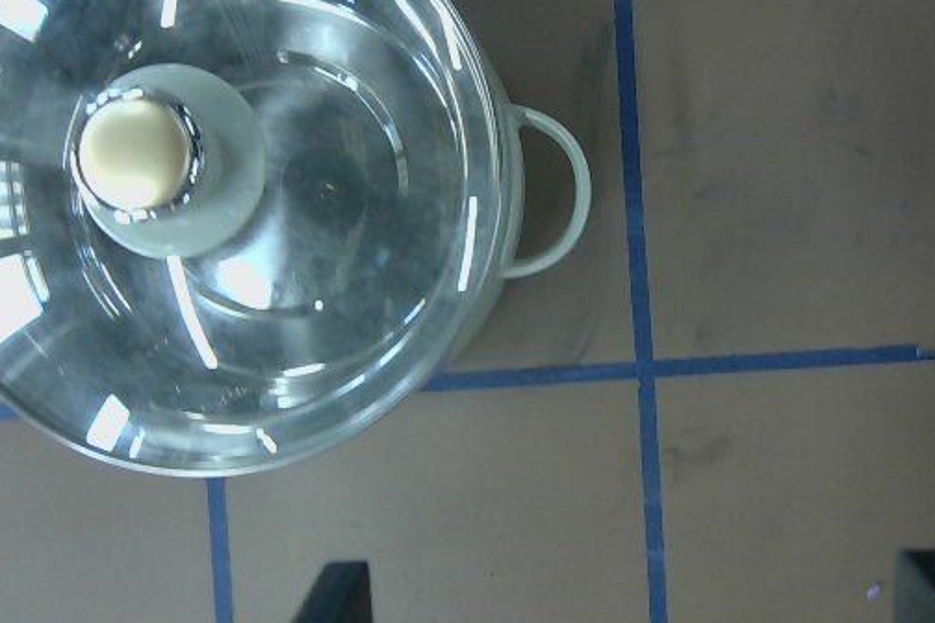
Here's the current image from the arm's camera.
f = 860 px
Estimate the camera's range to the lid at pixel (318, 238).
40.8 centimetres
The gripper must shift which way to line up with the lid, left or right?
left
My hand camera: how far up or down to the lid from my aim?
up 4.4 centimetres
